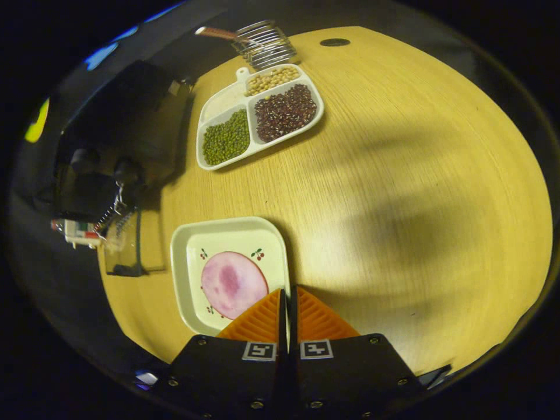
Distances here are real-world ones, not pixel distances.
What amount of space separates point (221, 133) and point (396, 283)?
240 millimetres

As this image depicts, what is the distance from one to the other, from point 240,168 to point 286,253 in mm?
107

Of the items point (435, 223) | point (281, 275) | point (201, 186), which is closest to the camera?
point (435, 223)

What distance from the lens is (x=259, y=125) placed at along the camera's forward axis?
0.168 m

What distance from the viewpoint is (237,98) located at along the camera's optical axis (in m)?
0.191

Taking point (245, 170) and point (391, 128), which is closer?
point (391, 128)

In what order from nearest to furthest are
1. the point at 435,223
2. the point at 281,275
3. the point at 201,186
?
the point at 435,223, the point at 281,275, the point at 201,186

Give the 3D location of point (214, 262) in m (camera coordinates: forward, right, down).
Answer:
(0.168, -0.064, 0.058)

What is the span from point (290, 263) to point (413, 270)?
9.6 centimetres

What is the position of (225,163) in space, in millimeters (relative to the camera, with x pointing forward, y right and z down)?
(170, -53, -51)

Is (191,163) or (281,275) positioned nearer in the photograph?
(281,275)

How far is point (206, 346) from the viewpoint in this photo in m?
0.057

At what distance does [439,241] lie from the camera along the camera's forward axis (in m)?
0.095

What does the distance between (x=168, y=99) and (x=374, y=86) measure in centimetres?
29.1

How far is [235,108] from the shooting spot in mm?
186

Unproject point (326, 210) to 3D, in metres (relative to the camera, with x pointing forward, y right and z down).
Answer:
(0.138, 0.035, 0.000)

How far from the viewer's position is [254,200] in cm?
16.7

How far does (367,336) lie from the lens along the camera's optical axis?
0.199 ft

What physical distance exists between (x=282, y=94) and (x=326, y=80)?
0.056 m

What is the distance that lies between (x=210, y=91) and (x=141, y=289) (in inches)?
17.48

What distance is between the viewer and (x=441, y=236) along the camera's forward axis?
0.312 feet

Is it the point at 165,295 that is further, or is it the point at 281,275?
the point at 165,295

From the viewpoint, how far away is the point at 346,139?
139mm
